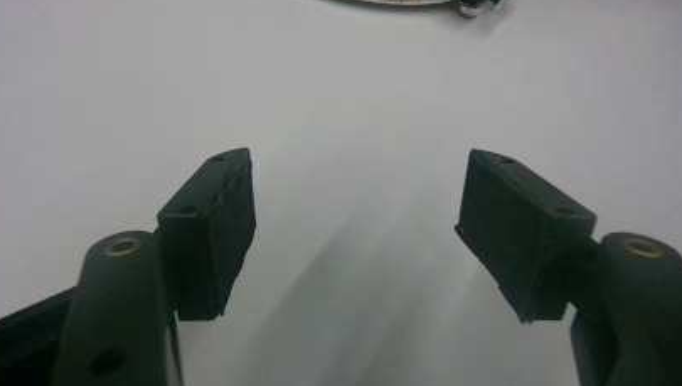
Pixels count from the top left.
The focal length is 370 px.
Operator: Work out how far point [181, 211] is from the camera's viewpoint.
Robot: ~7.1 cm
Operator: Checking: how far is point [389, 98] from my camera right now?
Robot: ~16.8 cm
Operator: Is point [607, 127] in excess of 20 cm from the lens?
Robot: no
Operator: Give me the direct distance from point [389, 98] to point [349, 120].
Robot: ~2.3 cm
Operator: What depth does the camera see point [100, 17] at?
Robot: ~21.0 cm
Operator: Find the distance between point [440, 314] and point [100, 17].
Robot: ~24.2 cm
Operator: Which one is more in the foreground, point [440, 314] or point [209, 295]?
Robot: point [209, 295]
